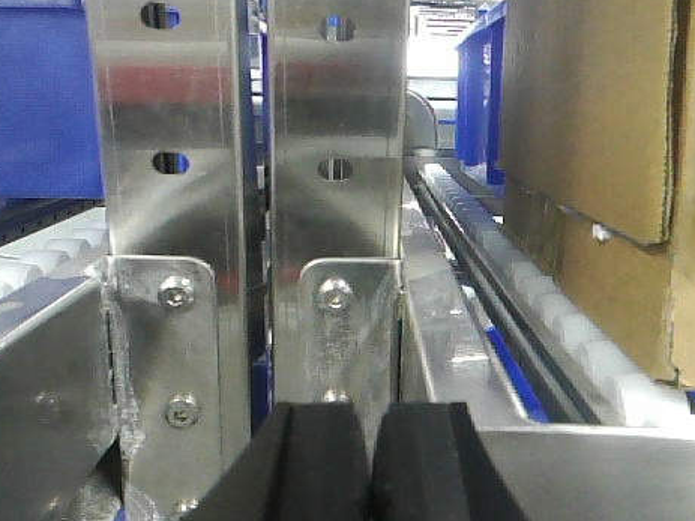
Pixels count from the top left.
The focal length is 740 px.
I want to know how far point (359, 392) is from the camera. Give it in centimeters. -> 28.8cm.
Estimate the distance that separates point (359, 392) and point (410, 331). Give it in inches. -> 2.4in.
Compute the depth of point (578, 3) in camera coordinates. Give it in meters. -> 0.366m.
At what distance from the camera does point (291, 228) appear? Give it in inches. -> 10.6in.
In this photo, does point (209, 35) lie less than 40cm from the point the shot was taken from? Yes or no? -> Yes.
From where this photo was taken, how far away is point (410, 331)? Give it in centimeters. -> 23.7cm.
